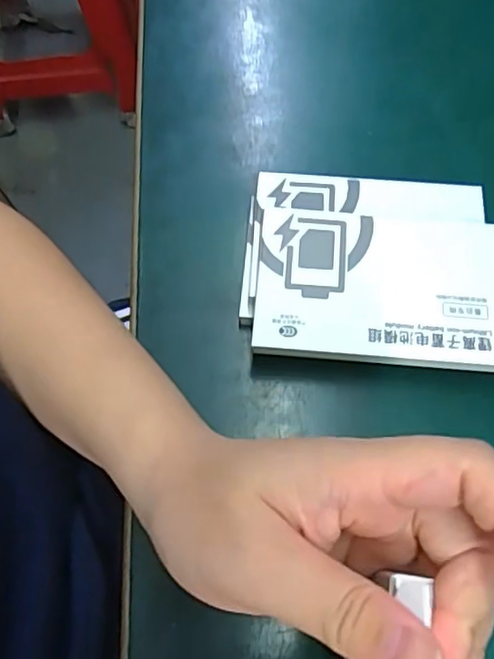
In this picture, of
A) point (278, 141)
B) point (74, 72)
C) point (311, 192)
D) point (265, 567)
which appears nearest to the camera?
point (265, 567)

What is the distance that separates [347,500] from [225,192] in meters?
0.25

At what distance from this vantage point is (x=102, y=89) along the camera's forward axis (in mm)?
1152

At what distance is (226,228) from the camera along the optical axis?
0.37 metres

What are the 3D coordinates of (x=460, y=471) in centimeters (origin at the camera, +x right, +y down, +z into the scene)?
(6.0, 3.8, 16.4)

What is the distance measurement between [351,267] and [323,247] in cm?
1.9

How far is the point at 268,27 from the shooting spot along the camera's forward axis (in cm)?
41.7

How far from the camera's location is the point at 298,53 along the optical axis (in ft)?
1.36

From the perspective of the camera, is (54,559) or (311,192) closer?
(54,559)

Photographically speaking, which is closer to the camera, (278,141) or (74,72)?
(278,141)

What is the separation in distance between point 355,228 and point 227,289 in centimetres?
8.6

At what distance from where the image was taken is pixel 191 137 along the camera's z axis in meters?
0.39

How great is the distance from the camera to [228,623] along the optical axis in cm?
30.0

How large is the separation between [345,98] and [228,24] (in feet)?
0.35

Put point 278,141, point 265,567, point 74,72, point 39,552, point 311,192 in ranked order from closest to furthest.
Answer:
1. point 265,567
2. point 39,552
3. point 311,192
4. point 278,141
5. point 74,72

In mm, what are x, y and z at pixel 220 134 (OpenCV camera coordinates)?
(-17, -135, 388)

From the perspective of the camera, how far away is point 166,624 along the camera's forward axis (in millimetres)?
299

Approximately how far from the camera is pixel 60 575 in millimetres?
308

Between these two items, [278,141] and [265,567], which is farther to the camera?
[278,141]

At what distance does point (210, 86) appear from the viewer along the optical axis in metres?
0.40

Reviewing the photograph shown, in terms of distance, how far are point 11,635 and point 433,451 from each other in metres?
0.20

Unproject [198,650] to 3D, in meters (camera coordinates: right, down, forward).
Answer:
(-0.022, 0.151, 0.296)

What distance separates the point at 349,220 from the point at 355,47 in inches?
7.15
